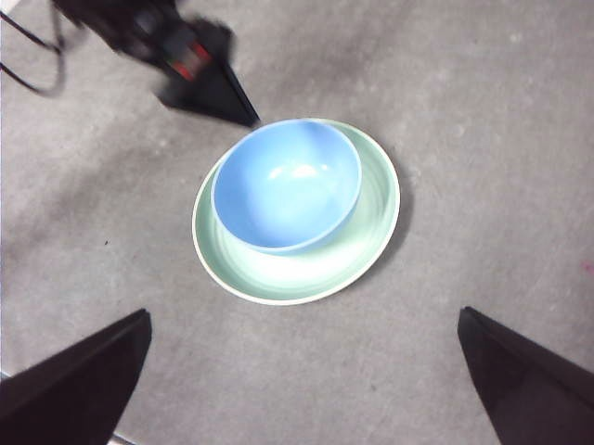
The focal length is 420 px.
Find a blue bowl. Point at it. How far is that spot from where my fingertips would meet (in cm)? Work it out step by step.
Where the fingertips would meet: pixel (307, 321), depth ≈ 12.3 cm
Blue bowl: pixel (288, 183), depth ≈ 43.4 cm
Forward = object depth - fingertip depth = 43.4 - 12.3 = 31.1 cm
Right of the fingertips ≈ -1.8 cm
Down from the fingertips ≈ -6.9 cm
Straight-line distance = √(forward² + right² + down²) = √(31.1² + (-1.8)² + (-6.9)²) = 31.9 cm
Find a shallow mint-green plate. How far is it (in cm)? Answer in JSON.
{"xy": [264, 278], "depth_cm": 39.1}
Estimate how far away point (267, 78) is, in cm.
51.7
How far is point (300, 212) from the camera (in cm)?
41.4
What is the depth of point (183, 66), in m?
0.29
